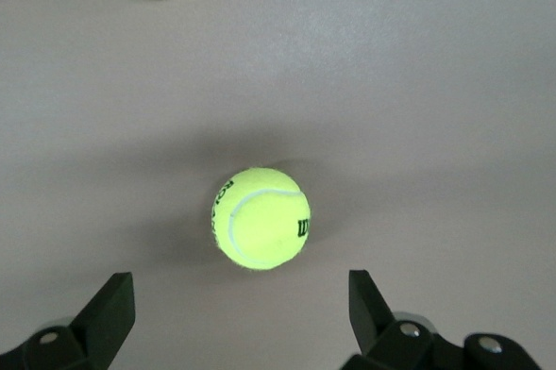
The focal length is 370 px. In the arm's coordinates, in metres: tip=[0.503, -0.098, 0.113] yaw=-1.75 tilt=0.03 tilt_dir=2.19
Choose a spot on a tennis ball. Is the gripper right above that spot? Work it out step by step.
Tennis ball: at (260, 214)
Spot straight below the gripper: (248, 227)
Error right in the picture ≈ 0.007 m
Error up in the picture ≈ 0.008 m
Picture right, in the arm's axes = (cos(yaw), sin(yaw)) = (cos(-1.75), sin(-1.75)) = (-0.178, -0.984)
Picture up, in the arm's axes = (-sin(yaw), cos(yaw)) = (0.984, -0.178)
Move = error right × picture right + error up × picture up = 0.007 × (-0.178, -0.984) + 0.008 × (0.984, -0.178) = (0.007, -0.008) m
Target = tip + move = (0.503, -0.098) + (0.007, -0.008) = (0.510, -0.106) m
Length of the move = √(0.007² + (-0.008)²) = 0.011 m
Lined up (within 0.02 m)? 0.011 < 0.02, so yes
